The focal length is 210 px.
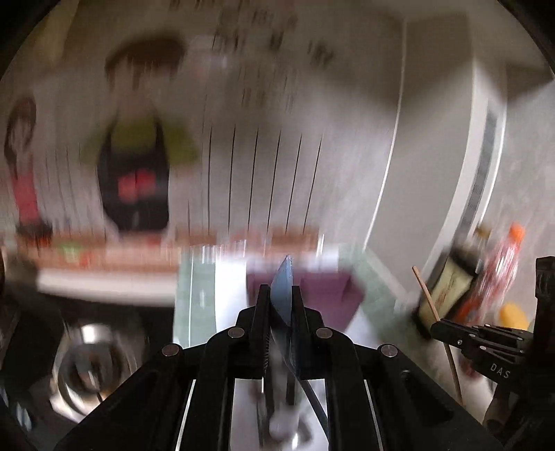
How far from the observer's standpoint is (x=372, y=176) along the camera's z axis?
44.2cm

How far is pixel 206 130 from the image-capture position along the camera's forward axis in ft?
1.05

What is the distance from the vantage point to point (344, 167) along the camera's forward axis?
0.42 meters

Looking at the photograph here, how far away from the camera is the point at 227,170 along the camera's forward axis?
0.37 metres

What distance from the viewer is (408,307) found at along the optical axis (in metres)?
0.38

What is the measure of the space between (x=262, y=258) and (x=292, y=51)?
0.43 m

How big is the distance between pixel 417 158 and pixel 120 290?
2.264 feet

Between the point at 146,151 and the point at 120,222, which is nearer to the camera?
the point at 146,151

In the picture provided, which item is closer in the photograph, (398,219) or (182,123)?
(182,123)

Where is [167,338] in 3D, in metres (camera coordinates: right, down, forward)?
(-0.192, 0.179, 0.301)

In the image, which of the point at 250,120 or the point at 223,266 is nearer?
the point at 250,120

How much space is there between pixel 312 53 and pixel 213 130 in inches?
9.27

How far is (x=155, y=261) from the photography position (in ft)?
1.36

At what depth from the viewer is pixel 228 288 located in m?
0.42

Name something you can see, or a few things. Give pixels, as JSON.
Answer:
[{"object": "steel bowl", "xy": [94, 361]}, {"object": "blue spoon", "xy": [283, 290]}, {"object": "chopstick", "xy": [434, 312]}]

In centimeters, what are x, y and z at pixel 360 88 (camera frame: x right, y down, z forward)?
(16.5, -29.4, 33.1)

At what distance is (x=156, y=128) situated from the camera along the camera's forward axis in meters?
0.29

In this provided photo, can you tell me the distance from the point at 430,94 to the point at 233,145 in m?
0.41
